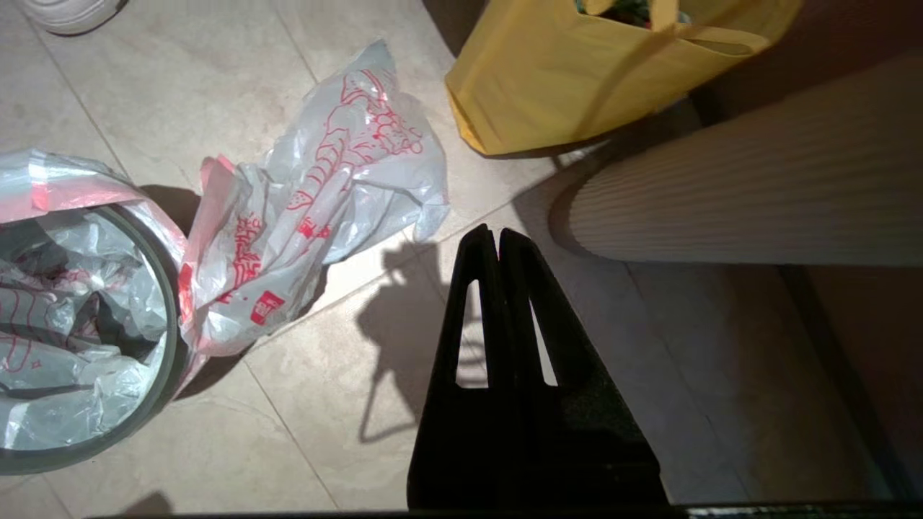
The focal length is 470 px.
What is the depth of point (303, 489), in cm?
71.6
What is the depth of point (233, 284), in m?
0.433
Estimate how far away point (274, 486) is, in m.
0.708
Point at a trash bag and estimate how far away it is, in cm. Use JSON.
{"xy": [84, 321], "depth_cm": 56.0}
